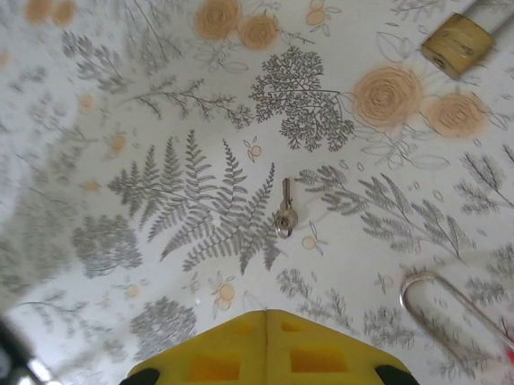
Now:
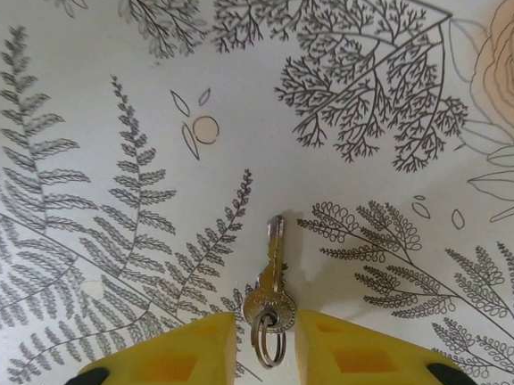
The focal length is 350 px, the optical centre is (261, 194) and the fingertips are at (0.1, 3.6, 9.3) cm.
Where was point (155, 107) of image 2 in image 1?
[238, 146]
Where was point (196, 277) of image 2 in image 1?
[256, 210]
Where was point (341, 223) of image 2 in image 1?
[311, 177]
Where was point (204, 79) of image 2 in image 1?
[254, 133]
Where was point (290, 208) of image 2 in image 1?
[290, 175]
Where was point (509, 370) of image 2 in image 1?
[403, 234]
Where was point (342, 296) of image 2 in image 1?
[317, 209]
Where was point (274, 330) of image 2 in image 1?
[287, 228]
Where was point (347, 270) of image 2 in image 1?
[318, 197]
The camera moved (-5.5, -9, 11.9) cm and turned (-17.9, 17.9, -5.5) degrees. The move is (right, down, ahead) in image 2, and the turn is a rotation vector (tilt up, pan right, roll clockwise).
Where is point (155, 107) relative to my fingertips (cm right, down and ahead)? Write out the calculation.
In image 1: (238, 146)
Lens distortion: small
Corrected for the turn = (238, 146) rotated by (17.9, -17.9, 5.5) degrees = (124, 8)
Shift in y = 8 - 107 = -99 px
Pixels from centre = 8 - 194 = -186 px
Depth = (focal length × move down - pixels from centre × move ahead) / shift = (350 × (-9) - (-186) × 11.9) / (-99) = (-3150 - (-2213.4)) / (-99) = -936.6 / (-99) = 9.5 cm
Right of the camera = (x - centre x) × depth / focal length = (155 - 261) × 9.5 / 350 = -2.9 cm
Down from the camera = (y - centre y) × depth / focal length = (107 - 194) × 9.5 / 350 = -2.4 cm
Offset = (right, down, depth) - fingertips = (-2.9, -2.4, 9.5) - (0.1, 3.6, 9.3) = (-3.0, -6.0, 0.2) cm
Between the fingers? no
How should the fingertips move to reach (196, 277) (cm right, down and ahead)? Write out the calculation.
In image 1: (256, 210)
Lens distortion: small
Corrected for the turn = (256, 210) rotated by (17.9, -17.9, 5.5) degrees = (143, 89)
Shift in y = 89 - 277 = -188 px
Pixels from centre = 89 - 194 = -105 px
Depth = (focal length × move down - pixels from centre × move ahead) / shift = (350 × (-9) - (-105) × 11.9) / (-188) = (-3150 - (-1249.5)) / (-188) = -1900.5 / (-188) = 10.1 cm
Right of the camera = (x - centre x) × depth / focal length = (196 - 261) × 10.1 / 350 = -1.9 cm
Down from the camera = (y - centre y) × depth / focal length = (277 - 194) × 10.1 / 350 = 2.4 cm
Offset = (right, down, depth) - fingertips = (-1.9, 2.4, 10.1) - (0.1, 3.6, 9.3) = (-2.0, -1.2, 0.8) cm
Between the fingers? maybe
